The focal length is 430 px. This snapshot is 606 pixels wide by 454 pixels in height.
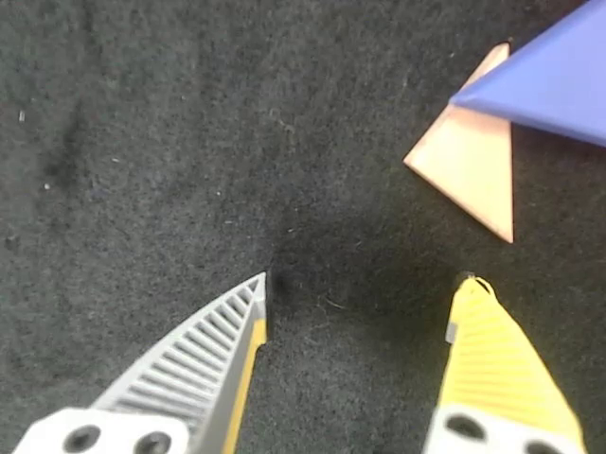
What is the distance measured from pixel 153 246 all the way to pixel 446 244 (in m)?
0.086

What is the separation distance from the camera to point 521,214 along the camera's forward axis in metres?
0.121

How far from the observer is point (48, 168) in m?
0.121

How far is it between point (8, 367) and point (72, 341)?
0.084 ft

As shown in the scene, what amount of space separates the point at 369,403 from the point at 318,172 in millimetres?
78

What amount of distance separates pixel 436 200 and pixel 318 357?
0.061 meters

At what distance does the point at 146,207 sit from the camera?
0.124m

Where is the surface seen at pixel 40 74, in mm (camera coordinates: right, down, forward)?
(-69, -41, 113)

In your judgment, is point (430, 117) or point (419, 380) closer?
point (430, 117)

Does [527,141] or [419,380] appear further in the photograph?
[419,380]

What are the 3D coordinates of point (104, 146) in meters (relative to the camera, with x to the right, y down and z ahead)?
(-0.055, -0.022, 0.119)

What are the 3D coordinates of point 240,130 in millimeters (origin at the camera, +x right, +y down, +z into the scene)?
(-17, -26, 116)

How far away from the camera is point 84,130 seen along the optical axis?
118 millimetres

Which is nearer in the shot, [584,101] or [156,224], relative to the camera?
[584,101]

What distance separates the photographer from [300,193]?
0.398 ft

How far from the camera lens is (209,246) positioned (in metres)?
0.127

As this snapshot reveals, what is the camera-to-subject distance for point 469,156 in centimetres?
11.1

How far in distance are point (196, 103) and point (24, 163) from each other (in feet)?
0.172

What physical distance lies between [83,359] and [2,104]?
8.1 cm

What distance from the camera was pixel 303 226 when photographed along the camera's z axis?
12.4 centimetres

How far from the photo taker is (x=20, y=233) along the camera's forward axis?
0.417 ft
